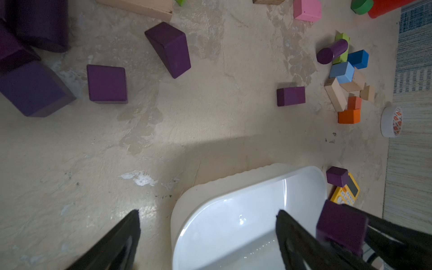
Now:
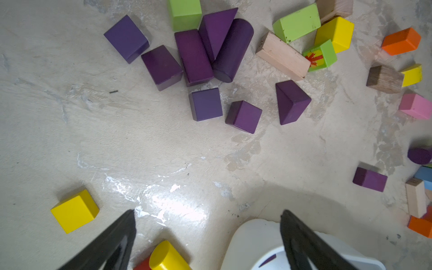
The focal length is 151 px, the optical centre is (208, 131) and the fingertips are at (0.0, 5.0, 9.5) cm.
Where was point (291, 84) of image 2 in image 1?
[163, 26]
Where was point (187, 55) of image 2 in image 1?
out of view
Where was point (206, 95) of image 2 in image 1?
[19, 76]
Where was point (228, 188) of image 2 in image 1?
[143, 173]
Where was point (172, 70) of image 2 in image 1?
out of view
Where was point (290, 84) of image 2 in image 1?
[160, 27]
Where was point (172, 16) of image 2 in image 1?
out of view
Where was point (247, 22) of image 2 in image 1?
out of view
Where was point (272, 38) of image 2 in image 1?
out of view
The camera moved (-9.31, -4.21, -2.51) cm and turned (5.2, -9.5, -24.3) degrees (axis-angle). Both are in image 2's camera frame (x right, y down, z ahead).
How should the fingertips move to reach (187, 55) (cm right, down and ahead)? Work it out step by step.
Same point in image 1: out of view, so can't triangulate
Depth ≈ 16.9 cm
Right of the camera ≈ -2.4 cm
Down from the camera ≈ -7.9 cm
From the fingertips = (right, down, depth) - fingertips = (-2.4, -7.9, 16.9) - (0.0, 5.0, 9.5) = (-2.4, -12.9, 7.4) cm
Between the fingers? no
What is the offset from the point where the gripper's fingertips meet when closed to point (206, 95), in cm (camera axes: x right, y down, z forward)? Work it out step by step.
Same point in image 1: (19, 76)
Lens distortion: small
Corrected for the turn = (19, 76) rotated by (-5.2, 9.5, 24.3) degrees = (106, 43)
Disparity in x = 106 - 206 = -100 px
Pixels from centre = 106 - 208 = -102 px
Depth = (focal length × move right - pixels from centre × move ahead) / disparity = (151 × (-9.31) - (-102) × (-2.51)) / (-100) = (-1405.81 - 256.02) / (-100) = -1661.83 / (-100) = 16.6 cm
Right of the camera ≈ -0.2 cm
Down from the camera ≈ -3.6 cm
From the fingertips = (right, down, depth) - fingertips = (-0.2, -3.6, 16.6) - (0.0, 5.0, 9.5) = (-0.2, -8.6, 7.1) cm
Between the fingers? no
